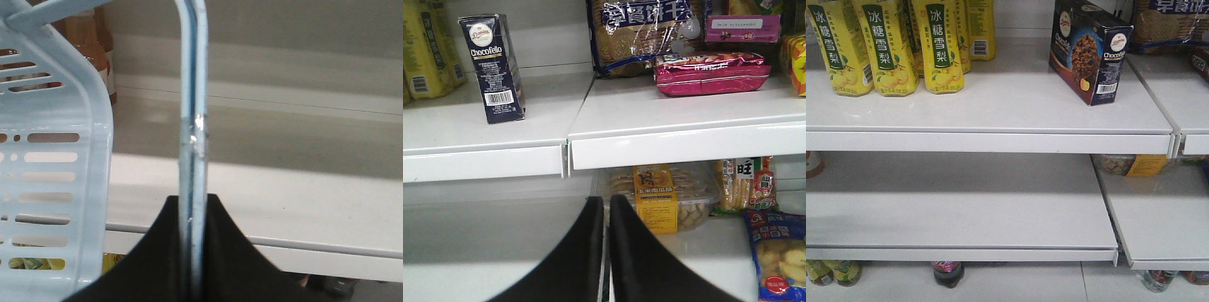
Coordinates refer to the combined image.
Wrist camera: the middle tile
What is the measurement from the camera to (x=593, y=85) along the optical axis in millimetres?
507

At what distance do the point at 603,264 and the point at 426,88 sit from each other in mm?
537

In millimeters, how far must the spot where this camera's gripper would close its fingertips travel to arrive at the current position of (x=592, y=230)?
33

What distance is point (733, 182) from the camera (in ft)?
1.993

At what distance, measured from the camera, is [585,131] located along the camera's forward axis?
1.001ft

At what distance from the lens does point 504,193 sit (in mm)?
758

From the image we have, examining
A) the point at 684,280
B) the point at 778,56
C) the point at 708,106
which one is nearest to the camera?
the point at 684,280

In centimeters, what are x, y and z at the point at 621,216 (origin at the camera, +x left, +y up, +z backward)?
(-0.5, -2.3, -9.7)

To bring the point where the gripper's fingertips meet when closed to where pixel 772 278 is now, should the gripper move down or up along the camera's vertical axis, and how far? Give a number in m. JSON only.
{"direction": "down", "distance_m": 0.163}

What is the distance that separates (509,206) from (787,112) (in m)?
0.632

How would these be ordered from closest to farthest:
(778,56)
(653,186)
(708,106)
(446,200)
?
(708,106) → (778,56) → (653,186) → (446,200)

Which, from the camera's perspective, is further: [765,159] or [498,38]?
[765,159]

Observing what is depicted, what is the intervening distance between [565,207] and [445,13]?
0.464m

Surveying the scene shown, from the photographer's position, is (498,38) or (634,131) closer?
(634,131)

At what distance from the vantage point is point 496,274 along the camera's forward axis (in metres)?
0.556

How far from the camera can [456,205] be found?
0.770 metres

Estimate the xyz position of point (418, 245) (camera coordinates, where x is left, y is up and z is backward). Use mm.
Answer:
(396, -217, -654)

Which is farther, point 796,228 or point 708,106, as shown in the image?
point 796,228

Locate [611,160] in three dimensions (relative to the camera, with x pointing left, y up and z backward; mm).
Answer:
(-5, -17, -291)

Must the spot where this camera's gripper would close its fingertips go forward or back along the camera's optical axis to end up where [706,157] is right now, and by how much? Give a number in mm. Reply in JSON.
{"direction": "forward", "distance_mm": 160}

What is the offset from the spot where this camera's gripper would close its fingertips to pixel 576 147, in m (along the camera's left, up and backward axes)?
(0.028, 0.026, -0.174)

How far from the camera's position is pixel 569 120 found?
0.361 meters

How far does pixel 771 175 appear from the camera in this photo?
1.949 feet

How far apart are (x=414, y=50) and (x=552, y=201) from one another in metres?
0.420

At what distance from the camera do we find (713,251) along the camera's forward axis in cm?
54.4

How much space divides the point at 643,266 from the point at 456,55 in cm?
64.9

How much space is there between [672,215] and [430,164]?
39.8 cm
